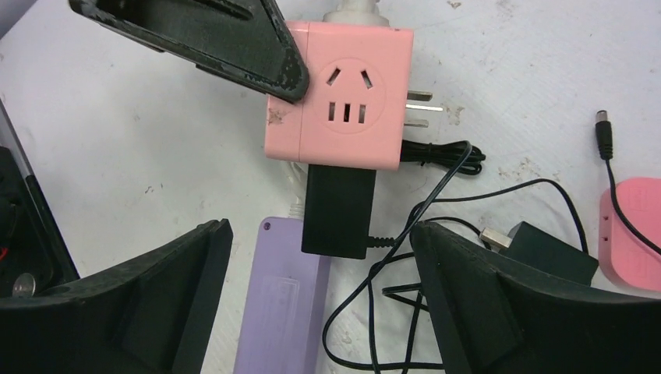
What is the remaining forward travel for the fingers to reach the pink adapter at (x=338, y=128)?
1 inch
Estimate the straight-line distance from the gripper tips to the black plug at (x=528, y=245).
5 inches
